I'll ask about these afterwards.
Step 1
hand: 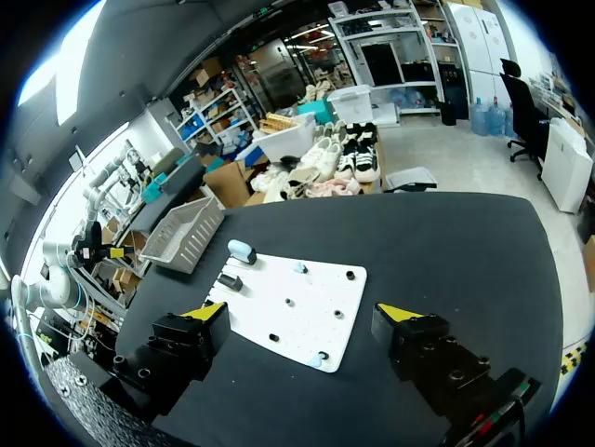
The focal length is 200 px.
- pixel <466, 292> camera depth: 0.19 m.
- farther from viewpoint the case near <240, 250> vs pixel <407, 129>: Pixel <407, 129>.
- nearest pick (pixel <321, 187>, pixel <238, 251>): Pixel <238, 251>.
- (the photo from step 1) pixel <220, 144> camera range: 3.57 m.
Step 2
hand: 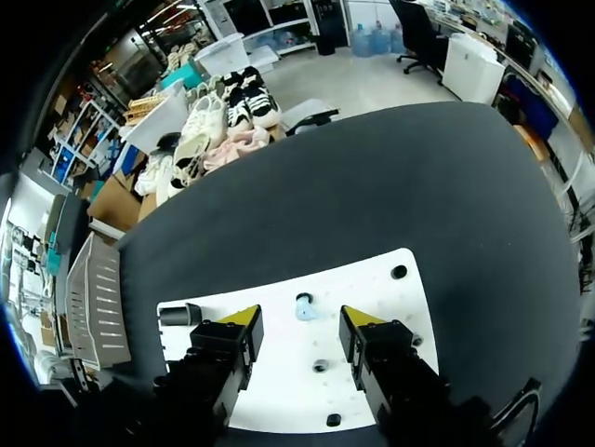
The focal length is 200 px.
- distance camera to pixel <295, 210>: 0.20 m.
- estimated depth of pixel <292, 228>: 0.19 m.
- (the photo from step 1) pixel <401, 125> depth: 2.21 m.
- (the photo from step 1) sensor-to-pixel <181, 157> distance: 3.12 m.
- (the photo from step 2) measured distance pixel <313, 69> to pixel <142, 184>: 2.13 m.
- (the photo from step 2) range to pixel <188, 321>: 0.16 m.
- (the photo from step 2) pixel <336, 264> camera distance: 0.17 m.
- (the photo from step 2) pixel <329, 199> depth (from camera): 0.20 m.
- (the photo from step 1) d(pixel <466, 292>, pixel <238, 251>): 0.39 m.
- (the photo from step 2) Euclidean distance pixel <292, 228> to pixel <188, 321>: 0.14 m.
